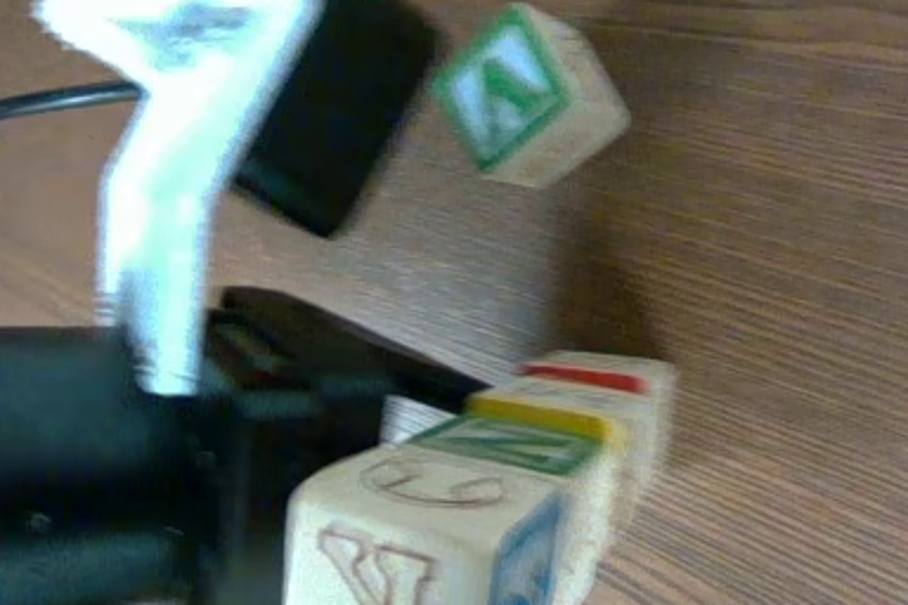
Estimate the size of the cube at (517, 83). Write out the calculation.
Physical size ≈ 4.0 cm
Edges: (485, 34), (573, 166)
Size in the image = sqrt((573 - 485)^2 + (166 - 34)^2) = 159 px
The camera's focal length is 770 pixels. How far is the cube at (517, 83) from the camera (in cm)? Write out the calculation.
Distance from the camera = focal length * physical size / size in the image = 770 * 4.0 / 159 = 19.4 cm
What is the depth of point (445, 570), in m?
0.099
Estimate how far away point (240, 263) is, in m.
0.296
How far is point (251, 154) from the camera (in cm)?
12.6
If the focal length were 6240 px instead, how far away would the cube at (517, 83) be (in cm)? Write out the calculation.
Distance from the camera = focal length * physical size / size in the image = 6240 * 4.0 / 159 = 157.0 cm
